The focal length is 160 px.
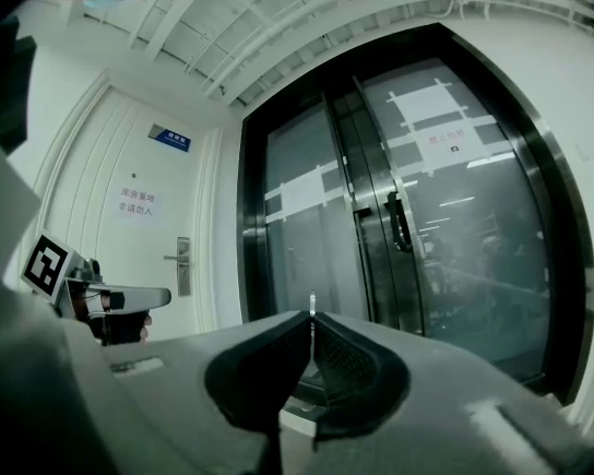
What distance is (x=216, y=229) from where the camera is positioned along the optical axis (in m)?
1.023

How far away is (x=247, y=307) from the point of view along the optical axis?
40.15 inches

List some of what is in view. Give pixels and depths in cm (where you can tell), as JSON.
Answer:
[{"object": "small silver key", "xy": [312, 300]}, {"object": "vertical pull handle", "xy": [398, 222], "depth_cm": 55.7}, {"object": "lock plate", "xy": [181, 265], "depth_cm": 83.7}]

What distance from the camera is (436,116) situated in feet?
1.723

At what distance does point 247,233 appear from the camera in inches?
44.77

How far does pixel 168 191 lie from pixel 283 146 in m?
0.850

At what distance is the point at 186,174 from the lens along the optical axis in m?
0.924

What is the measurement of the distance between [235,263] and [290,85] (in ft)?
4.898

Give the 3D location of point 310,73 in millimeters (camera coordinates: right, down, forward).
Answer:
(77, -1313, 961)

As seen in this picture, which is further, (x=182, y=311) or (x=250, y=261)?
(x=250, y=261)

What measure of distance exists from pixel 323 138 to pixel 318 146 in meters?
0.068

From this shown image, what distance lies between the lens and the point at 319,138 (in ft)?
3.130

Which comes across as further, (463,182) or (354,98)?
(354,98)

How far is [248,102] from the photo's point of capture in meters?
1.379

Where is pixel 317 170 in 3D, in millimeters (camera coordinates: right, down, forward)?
(118, -403, 937)

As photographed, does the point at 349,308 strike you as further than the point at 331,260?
No

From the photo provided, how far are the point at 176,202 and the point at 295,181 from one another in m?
0.750

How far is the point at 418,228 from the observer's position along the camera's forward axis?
577mm
